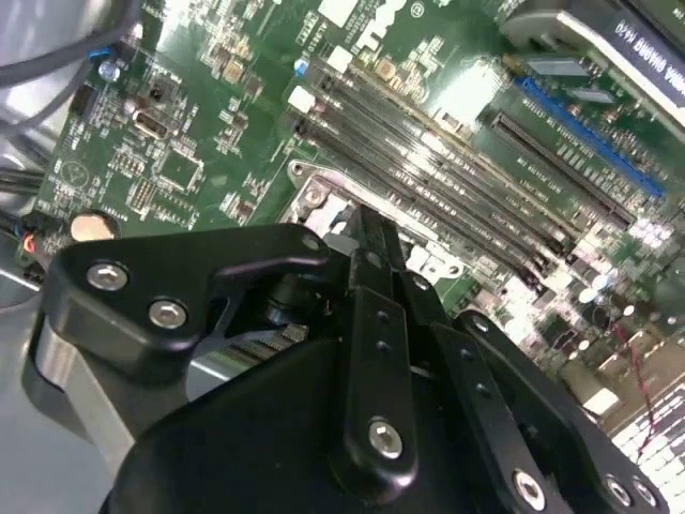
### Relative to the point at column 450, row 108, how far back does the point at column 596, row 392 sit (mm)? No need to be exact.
roughly 37 mm

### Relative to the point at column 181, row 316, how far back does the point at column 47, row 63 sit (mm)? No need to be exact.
roughly 67 mm

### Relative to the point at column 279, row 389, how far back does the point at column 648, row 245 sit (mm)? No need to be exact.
roughly 149 mm

